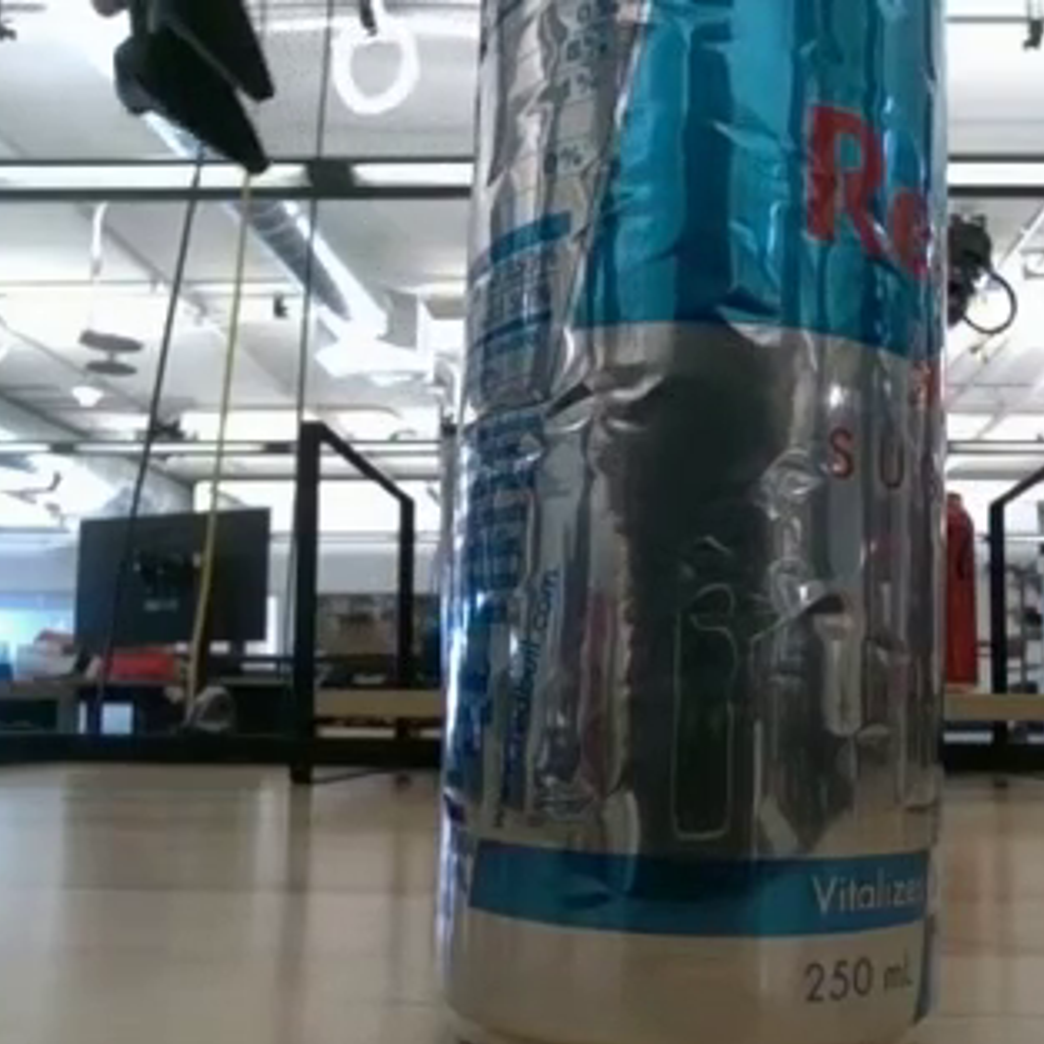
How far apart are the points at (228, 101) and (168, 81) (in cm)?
2.9
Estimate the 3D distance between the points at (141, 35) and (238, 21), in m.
0.097
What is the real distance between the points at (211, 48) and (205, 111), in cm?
7.9
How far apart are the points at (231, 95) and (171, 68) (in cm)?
3.1
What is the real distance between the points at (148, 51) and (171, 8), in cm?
9.8
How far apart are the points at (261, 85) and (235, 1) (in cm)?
3.5
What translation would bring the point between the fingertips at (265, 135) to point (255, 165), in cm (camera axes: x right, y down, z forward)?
-1.5, 0.3, 2.8
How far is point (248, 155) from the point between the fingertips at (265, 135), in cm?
3.3
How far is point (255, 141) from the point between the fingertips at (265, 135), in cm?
3.4
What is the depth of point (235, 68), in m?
0.482
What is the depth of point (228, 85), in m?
0.556
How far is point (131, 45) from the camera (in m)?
0.547
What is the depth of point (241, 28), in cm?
48.2
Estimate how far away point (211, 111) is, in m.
0.550
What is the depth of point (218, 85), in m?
0.554
